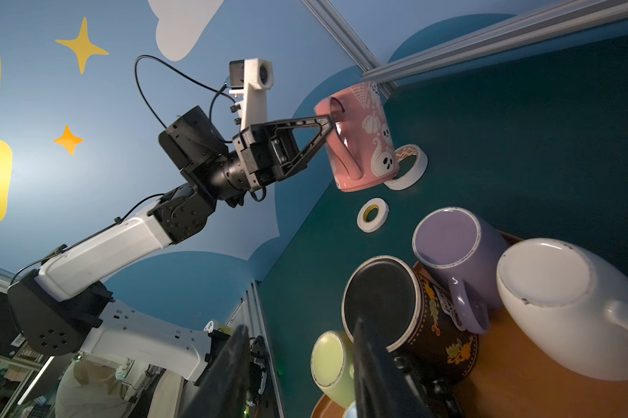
Q: To grab the handle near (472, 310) from the side while staying clear of the pink mug near (360, 147), approach from its right or left side, camera's view?
A: Right.
Q: If a ripple spread out evenly in all directions from the camera, which object would it pass first, the lilac ceramic mug near (458, 246) or the white mug near (566, 293)?
A: The white mug.
Q: If the frame were rotated by one half-turn, where would the pink mug near (360, 147) sit relative to the white mug near (566, 293), right or left?
A: Right.
Q: With depth measured from the camera, does `depth(the white mug near (566, 293)) > depth(the handle)` hold?
A: No.
Q: From the camera's view, which side of the lilac ceramic mug near (458, 246) faces away from the white mug near (566, 293), right or left, so a sideways reach there won't hit the white mug near (566, 293)?
A: Left.
Q: Rotating the image by a full turn, which half holds the handle, left or right?
A: Right.
